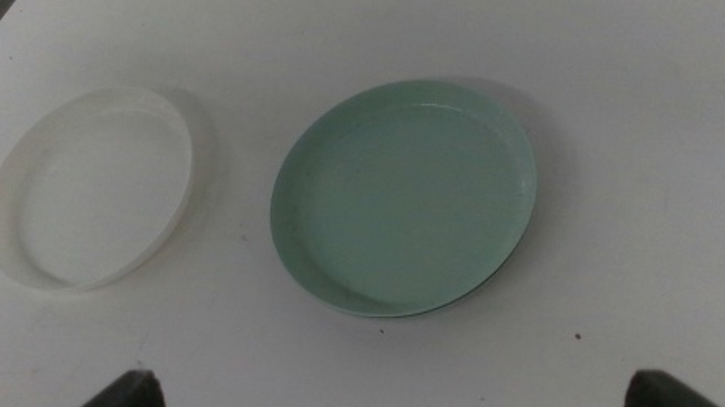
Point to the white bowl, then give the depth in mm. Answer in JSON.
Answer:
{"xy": [89, 183], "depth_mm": 620}

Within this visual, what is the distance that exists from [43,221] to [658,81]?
1.596ft

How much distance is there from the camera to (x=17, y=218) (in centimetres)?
62.3

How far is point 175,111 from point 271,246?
15.4cm

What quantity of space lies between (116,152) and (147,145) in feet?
0.094

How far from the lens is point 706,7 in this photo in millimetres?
546

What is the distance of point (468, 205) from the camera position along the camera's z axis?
0.509 m

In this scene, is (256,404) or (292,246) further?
(292,246)

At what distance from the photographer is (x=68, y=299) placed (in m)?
0.569

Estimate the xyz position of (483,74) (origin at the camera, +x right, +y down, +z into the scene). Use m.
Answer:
(0.091, -0.097, 0.568)

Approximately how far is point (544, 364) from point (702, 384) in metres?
0.087

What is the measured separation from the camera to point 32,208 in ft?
2.046

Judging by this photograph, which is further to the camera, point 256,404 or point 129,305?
point 129,305

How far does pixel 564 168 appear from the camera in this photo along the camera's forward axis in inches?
20.19

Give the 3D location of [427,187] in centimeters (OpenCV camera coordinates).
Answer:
(4.6, -1.2, 52.6)

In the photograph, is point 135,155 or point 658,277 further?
point 135,155

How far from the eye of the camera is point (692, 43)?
535 mm

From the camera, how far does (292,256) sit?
0.516m

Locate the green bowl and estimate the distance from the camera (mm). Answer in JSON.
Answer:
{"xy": [406, 196], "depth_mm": 526}
